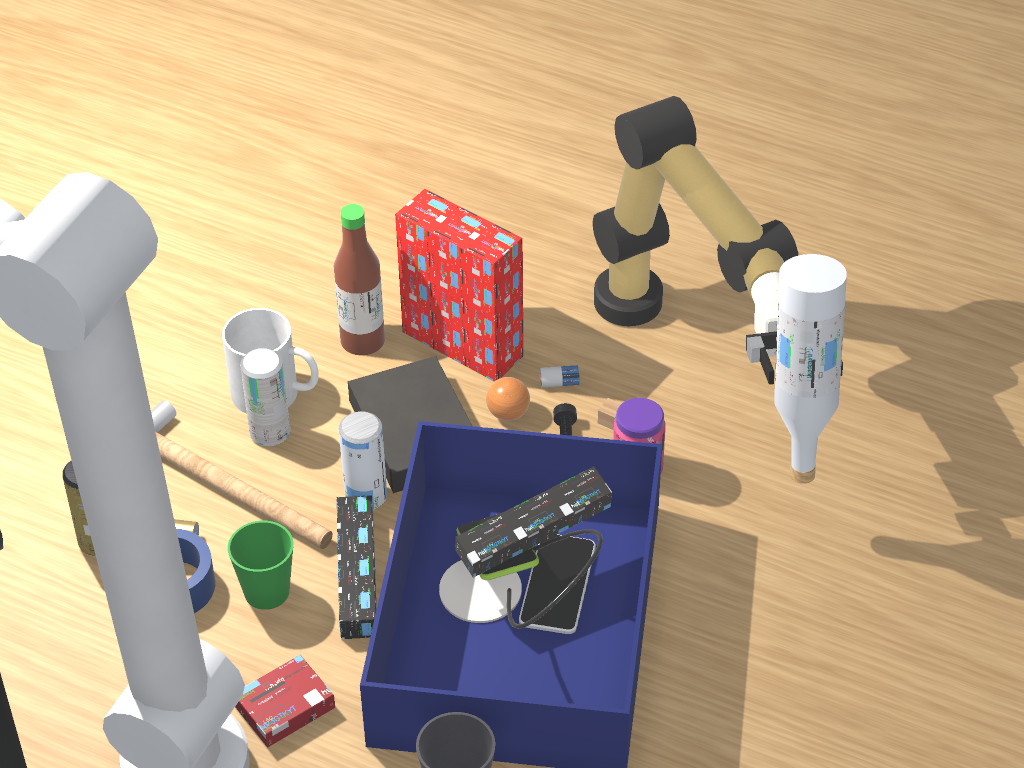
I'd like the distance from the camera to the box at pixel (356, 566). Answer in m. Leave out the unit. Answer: 2.8
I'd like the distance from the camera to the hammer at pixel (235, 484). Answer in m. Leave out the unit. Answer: 2.9
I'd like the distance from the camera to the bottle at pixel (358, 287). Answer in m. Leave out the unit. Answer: 3.0
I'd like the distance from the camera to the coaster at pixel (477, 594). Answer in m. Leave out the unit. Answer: 2.8
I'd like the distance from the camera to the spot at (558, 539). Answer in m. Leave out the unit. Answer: 2.7
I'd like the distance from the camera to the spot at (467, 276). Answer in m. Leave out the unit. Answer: 2.9
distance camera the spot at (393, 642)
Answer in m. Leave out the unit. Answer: 2.7
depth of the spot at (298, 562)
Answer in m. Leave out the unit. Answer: 2.8
